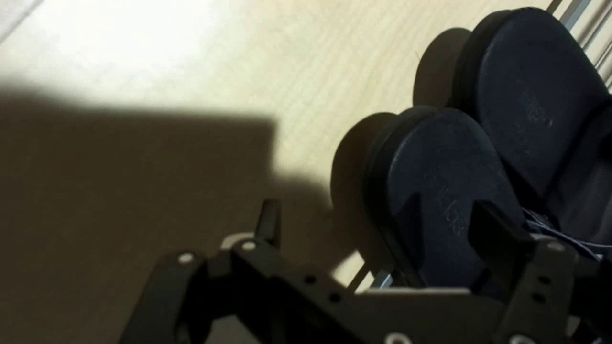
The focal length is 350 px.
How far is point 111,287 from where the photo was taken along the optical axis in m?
0.175

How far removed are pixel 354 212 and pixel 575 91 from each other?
0.177 m

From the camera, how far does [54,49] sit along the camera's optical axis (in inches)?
5.48

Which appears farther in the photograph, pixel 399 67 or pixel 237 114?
pixel 399 67

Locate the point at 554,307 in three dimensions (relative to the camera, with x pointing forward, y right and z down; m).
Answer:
(0.082, 0.057, 0.031)

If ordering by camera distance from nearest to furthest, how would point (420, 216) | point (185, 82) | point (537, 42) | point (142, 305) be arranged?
point (142, 305)
point (185, 82)
point (420, 216)
point (537, 42)

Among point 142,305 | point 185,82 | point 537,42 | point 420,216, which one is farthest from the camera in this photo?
point 537,42

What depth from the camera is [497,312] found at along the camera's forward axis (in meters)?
0.086

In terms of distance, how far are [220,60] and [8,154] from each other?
3.77 inches

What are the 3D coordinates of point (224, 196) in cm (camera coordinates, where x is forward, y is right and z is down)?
(19.0, -4.5, 1.3)

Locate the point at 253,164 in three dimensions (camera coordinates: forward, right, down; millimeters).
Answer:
(194, -30, -5)

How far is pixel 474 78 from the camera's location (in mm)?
202

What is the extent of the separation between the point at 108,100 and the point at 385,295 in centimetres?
13.8

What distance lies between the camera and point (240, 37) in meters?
0.172

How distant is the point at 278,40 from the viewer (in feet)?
0.593

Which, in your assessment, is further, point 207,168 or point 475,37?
point 475,37

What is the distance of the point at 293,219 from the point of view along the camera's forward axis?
21.7cm

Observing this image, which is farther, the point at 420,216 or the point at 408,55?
the point at 408,55

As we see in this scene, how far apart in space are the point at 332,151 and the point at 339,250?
7.3 centimetres

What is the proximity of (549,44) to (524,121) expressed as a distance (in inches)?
1.94

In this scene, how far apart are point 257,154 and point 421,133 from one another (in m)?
0.087

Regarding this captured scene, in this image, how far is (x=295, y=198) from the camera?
0.213 meters

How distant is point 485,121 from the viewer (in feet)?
0.689
